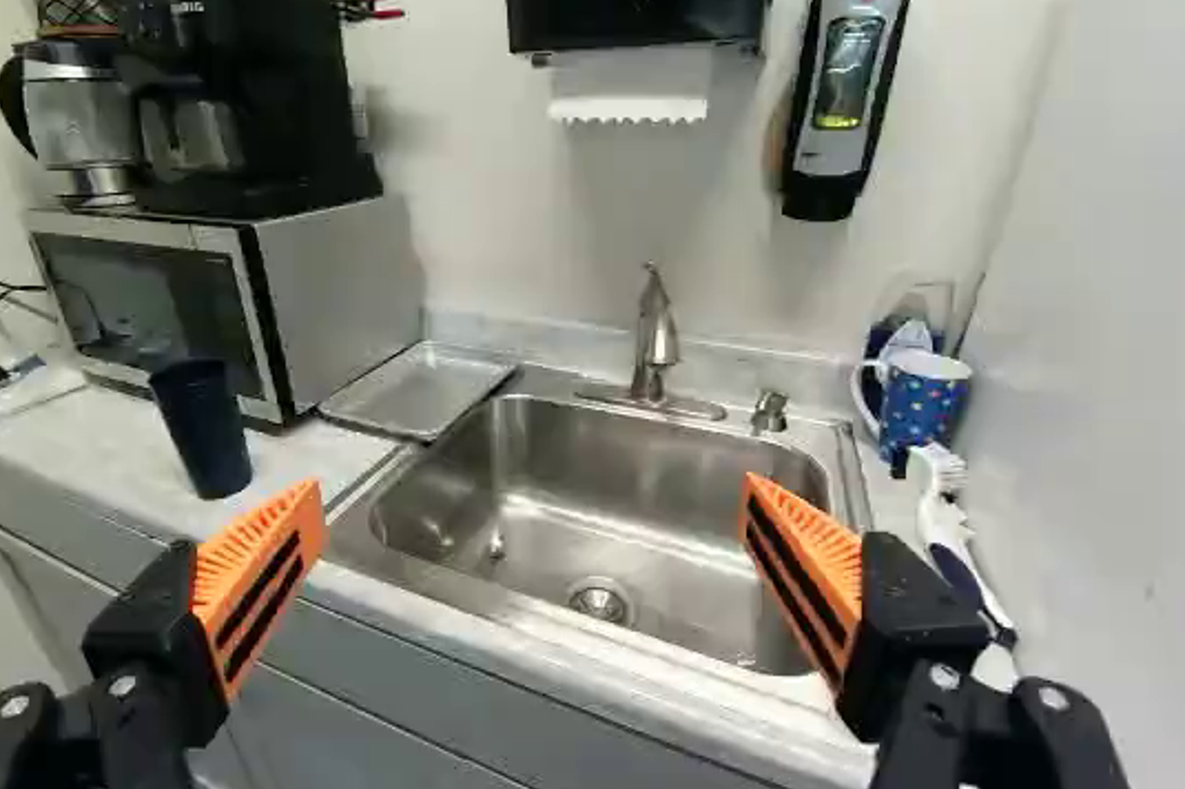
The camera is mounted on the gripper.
Question: What distance separates the dark blue cup seen at 200,426 from the blue dotted mug seen at 924,397?
(A) 869 millimeters
(B) 1243 millimeters
Answer: (A)

Question: So how long's the dark blue cup seen at 200,426?
(A) 110 millimeters
(B) 45 millimeters
(C) 70 millimeters
(D) 174 millimeters
Answer: (D)

Question: Which of the two, the brush seen at 953,537 or the flat metal tray seen at 419,388, is further from the camera?
(A) the brush
(B) the flat metal tray
Answer: (B)

